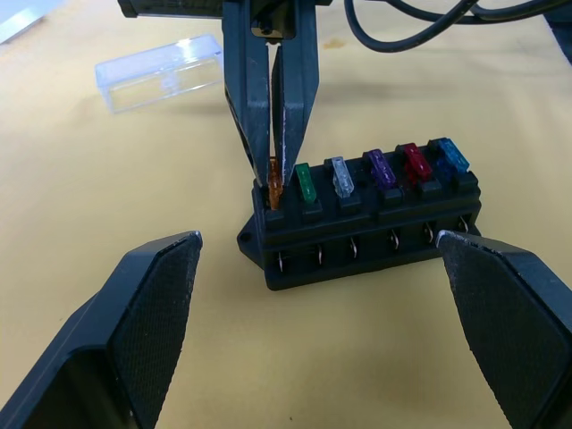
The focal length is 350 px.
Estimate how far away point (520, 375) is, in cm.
6.8
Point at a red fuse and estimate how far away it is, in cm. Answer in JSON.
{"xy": [416, 161], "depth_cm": 14.9}
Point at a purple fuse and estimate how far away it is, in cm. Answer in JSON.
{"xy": [382, 169], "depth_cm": 14.8}
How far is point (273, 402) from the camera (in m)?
0.122
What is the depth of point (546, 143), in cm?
19.5
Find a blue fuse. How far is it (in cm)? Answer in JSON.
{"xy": [447, 156], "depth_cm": 15.0}
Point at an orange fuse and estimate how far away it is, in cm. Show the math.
Pixel: (274, 189)
Endpoints: (275, 157), (275, 209)
Size in pixels = 209 - 157 = 52 px
Actual size ~ 2.1 cm
Distance = focal length * actual size / size in pixels = 350 * 2.1 / 52 = 14.1 cm
